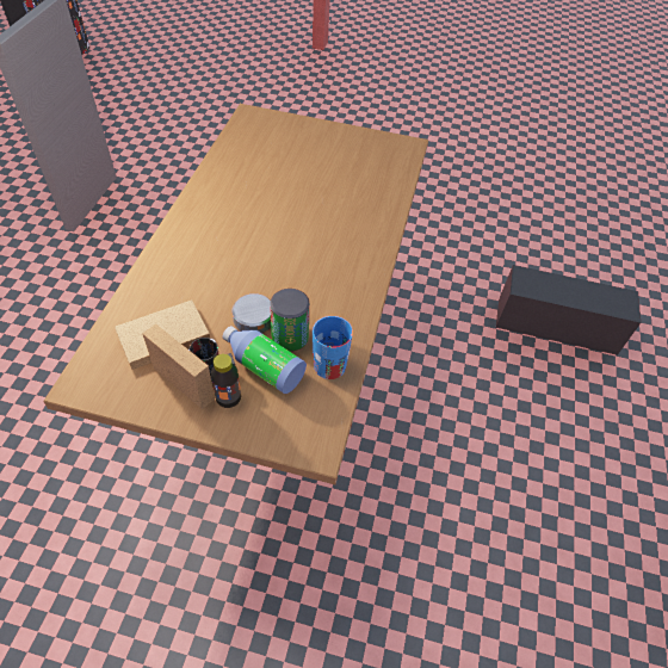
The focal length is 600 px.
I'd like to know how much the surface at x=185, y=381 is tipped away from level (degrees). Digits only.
90
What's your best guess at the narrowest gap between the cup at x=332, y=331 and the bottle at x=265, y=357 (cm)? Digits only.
1.9
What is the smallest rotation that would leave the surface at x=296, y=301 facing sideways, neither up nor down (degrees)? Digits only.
90
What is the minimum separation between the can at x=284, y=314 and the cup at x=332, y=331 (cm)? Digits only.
3.1
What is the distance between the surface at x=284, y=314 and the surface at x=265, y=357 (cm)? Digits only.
8.5
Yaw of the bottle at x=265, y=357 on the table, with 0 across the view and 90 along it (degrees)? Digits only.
37
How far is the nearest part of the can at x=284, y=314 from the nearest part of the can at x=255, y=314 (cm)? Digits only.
0.8
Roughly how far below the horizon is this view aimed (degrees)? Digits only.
52
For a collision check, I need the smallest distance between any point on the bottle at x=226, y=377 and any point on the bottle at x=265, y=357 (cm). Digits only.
3.3
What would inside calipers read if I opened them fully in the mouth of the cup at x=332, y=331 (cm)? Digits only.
6.8
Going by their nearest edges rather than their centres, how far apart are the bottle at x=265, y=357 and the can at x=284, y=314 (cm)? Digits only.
1.6
